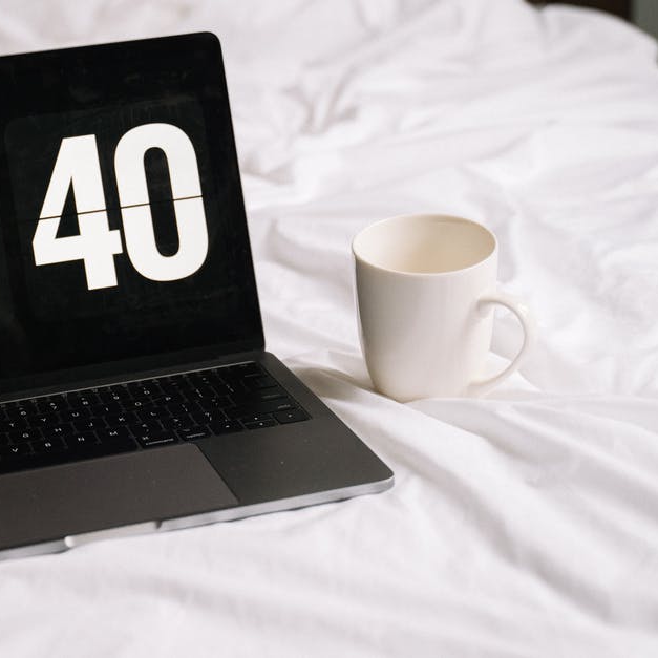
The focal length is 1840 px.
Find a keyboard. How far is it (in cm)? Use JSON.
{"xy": [49, 431], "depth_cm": 99.0}
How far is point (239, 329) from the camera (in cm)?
107.5
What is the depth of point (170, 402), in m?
1.012
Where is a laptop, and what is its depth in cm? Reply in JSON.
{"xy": [19, 312], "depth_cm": 105.0}
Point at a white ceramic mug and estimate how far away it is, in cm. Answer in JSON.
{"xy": [429, 305], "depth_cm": 97.7}
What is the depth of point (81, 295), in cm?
105.6
